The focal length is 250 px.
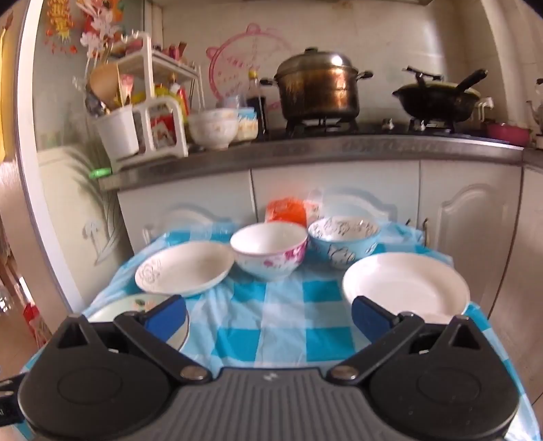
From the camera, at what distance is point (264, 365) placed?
0.731ft

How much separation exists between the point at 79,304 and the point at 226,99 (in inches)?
27.57

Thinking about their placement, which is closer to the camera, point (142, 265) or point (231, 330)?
point (231, 330)

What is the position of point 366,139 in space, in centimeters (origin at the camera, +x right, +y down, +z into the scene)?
(18.7, -16.3, 46.6)

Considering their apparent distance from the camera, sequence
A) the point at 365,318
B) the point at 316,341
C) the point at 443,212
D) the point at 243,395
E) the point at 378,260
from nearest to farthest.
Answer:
the point at 243,395
the point at 365,318
the point at 316,341
the point at 378,260
the point at 443,212

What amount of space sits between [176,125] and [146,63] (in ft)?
0.606

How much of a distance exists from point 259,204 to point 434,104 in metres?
0.567

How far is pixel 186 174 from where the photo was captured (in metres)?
0.542

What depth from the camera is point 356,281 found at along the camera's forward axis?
12.33 inches

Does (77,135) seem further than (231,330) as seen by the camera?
Yes

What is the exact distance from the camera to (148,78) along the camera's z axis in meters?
0.475

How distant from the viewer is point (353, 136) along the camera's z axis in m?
0.471

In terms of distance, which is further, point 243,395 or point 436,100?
point 436,100

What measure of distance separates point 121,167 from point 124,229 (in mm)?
215

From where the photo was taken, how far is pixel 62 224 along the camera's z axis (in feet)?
1.543

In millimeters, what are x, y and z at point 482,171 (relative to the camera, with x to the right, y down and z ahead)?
(520, -132, 465)

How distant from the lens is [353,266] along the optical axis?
329mm

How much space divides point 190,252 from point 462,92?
30.75 inches

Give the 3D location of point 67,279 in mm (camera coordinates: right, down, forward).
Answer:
(-474, 128, 440)

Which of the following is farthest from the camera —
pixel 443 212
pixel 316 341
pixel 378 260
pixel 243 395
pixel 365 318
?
pixel 443 212

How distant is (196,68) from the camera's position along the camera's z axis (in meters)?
0.779

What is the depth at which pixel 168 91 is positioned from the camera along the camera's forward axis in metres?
0.506

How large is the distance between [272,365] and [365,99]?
0.975 m
